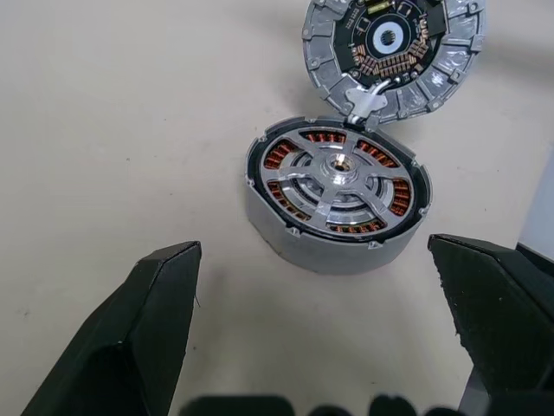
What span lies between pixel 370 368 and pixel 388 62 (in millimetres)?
137

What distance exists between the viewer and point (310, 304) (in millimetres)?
144

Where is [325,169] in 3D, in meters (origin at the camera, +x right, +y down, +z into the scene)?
(0.022, -0.018, 0.154)

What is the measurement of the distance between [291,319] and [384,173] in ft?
0.250

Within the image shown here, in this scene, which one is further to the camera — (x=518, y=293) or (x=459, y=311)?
(x=459, y=311)

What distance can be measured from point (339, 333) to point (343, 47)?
0.438 feet

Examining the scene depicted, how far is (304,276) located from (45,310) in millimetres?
104

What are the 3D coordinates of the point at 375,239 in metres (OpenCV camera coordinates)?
(0.039, 0.012, 0.136)

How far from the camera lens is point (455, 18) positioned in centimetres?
14.6

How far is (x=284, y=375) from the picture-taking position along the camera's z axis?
12.5 cm

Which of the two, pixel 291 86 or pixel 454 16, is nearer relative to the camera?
pixel 454 16

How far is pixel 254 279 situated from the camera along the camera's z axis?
0.148m

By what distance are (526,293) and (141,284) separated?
7.7cm

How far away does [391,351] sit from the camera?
0.134m

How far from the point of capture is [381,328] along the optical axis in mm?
139

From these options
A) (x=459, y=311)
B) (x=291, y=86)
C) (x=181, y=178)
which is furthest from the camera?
(x=291, y=86)

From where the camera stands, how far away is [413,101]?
163mm

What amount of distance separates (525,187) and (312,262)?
144 millimetres

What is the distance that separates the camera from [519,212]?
185 millimetres

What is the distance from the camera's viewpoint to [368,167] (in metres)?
0.157

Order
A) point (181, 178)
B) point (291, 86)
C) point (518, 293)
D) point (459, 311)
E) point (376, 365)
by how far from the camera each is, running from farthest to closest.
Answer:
point (291, 86) > point (181, 178) > point (376, 365) > point (459, 311) > point (518, 293)

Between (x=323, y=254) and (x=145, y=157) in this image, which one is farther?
(x=145, y=157)

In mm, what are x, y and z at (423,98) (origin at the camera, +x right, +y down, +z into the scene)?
(69, -53, 160)
